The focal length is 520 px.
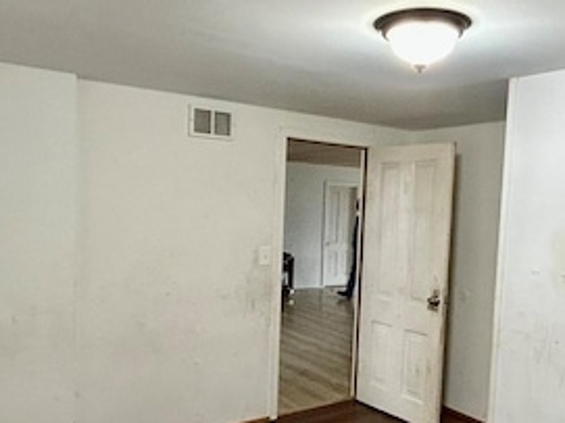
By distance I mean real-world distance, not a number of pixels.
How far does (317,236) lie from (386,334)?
523 centimetres

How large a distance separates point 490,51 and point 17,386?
9.60 ft

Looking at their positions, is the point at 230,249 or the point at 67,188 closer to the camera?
the point at 67,188

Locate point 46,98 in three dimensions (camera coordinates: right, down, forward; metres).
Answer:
(-1.26, -0.59, 2.95)

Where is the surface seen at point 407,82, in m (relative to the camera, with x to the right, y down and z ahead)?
(0.67, -0.66, 2.76)

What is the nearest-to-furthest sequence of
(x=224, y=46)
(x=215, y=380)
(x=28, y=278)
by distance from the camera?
1. (x=224, y=46)
2. (x=28, y=278)
3. (x=215, y=380)

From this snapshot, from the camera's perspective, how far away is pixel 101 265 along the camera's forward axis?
3.22 meters

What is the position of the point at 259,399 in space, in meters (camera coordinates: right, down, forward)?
(-0.16, 1.42, 3.80)

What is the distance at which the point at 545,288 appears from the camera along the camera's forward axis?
238cm

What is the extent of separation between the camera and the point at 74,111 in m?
3.01

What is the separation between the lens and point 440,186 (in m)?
3.70

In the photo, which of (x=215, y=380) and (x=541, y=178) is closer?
(x=541, y=178)

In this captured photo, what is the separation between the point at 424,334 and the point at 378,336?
0.50 metres

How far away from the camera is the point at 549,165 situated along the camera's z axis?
240cm

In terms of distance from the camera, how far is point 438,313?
11.9ft

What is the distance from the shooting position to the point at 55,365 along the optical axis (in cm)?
300

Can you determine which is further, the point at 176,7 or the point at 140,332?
the point at 140,332

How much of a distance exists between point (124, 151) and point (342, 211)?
666cm

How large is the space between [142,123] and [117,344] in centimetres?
139

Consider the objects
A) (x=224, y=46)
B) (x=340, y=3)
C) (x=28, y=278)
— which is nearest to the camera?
(x=340, y=3)

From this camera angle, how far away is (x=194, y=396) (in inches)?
140

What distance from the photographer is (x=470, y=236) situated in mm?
4021

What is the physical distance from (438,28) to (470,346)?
297 centimetres
